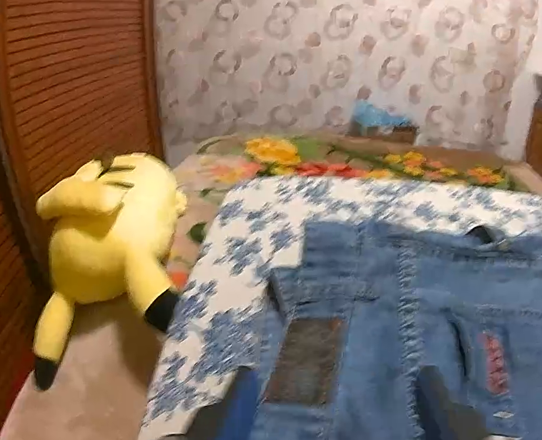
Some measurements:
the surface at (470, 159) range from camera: 54.4 inches.
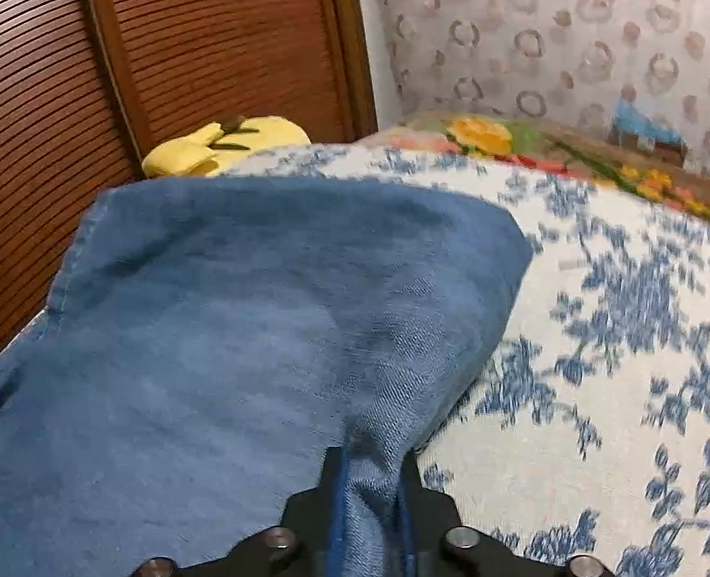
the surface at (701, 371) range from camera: 6.5 inches.
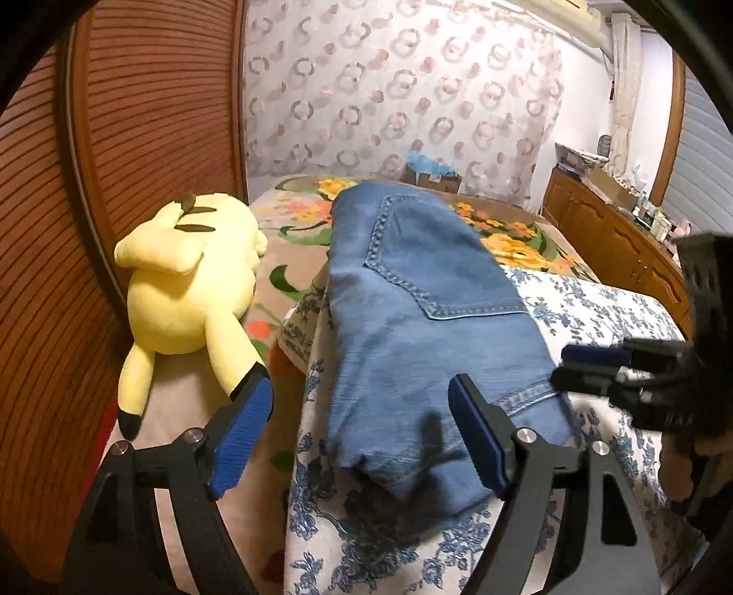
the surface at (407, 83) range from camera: 53.2 inches.
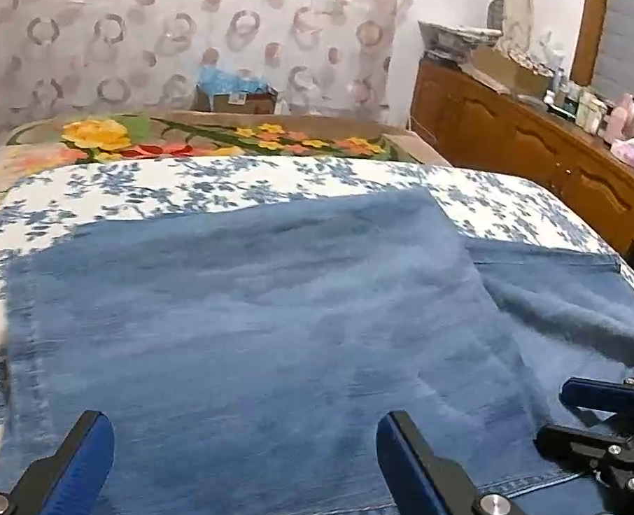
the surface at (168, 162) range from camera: 16.1 inches.
